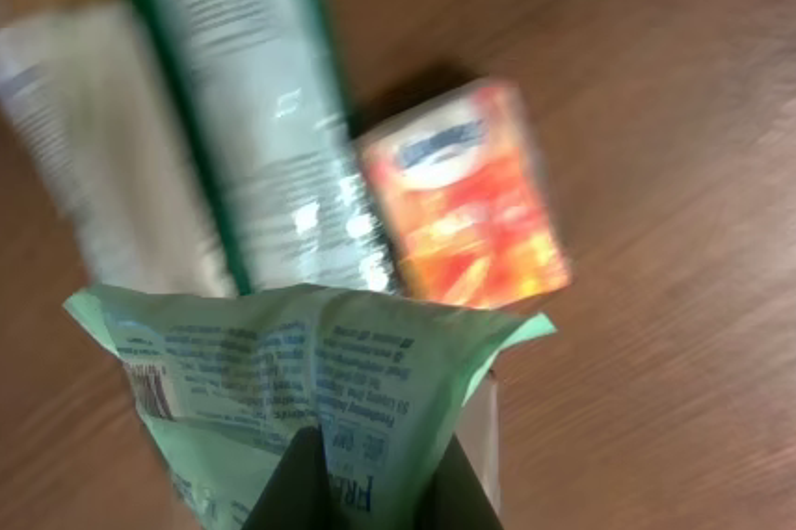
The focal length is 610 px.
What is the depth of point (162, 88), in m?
0.224
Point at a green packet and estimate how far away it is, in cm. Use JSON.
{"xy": [356, 363], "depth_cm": 8.7}
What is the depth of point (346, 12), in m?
0.221
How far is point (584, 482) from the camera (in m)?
0.261
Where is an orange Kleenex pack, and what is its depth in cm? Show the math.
Position in the image: (447, 153)
Endpoints: (390, 222), (536, 180)
Size in pixels = sqrt((536 - 390)^2 + (222 - 180)^2) = 152 px
Real size: about 5.3 cm
Distance = focal length * real size / size in pixels = 610 * 5.3 / 152 = 21.3 cm
